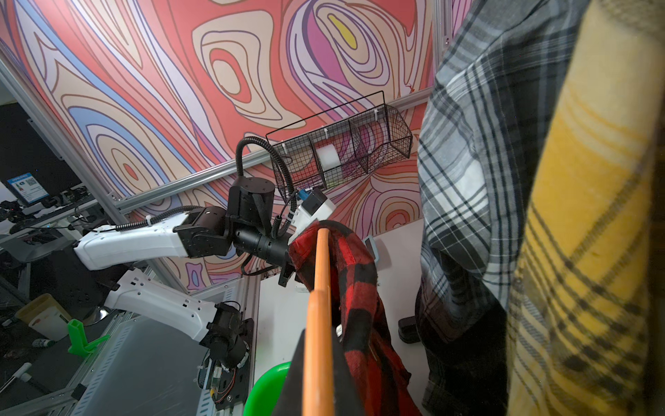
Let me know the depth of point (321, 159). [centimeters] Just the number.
60.0

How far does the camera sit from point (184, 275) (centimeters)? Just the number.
82.7

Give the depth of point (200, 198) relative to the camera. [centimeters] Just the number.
72.2

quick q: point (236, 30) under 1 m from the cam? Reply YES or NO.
YES.

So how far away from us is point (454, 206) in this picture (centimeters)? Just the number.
18.6

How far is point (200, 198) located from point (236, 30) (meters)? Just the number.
0.441

